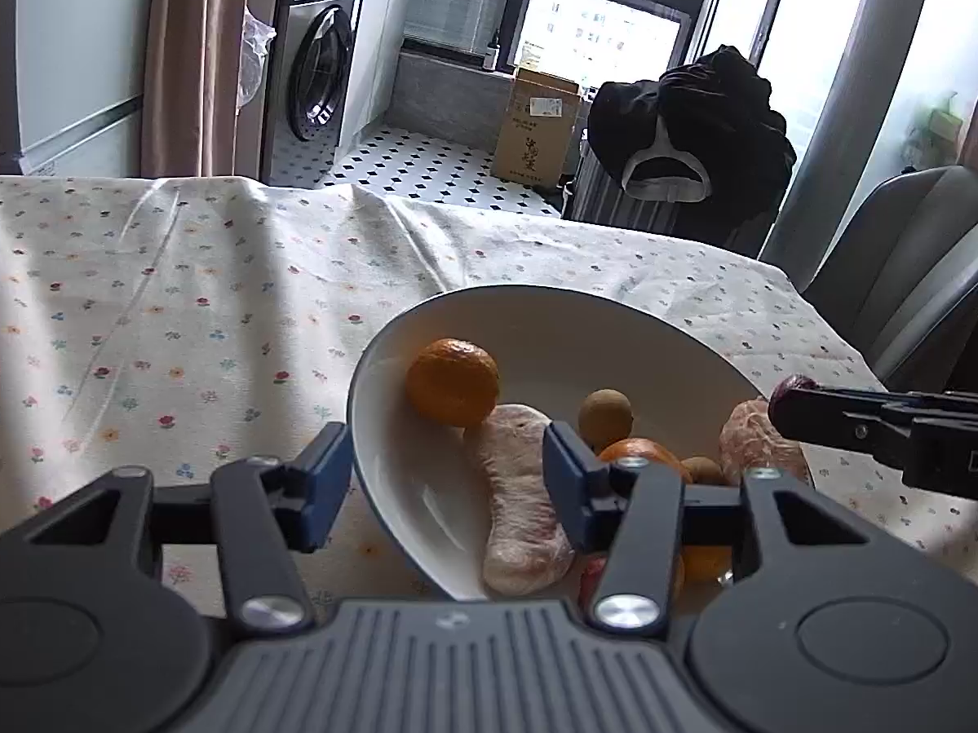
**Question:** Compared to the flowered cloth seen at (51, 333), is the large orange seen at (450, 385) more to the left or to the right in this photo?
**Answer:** right

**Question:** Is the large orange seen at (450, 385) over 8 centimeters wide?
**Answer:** nope

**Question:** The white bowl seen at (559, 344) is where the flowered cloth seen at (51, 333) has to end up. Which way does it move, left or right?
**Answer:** right

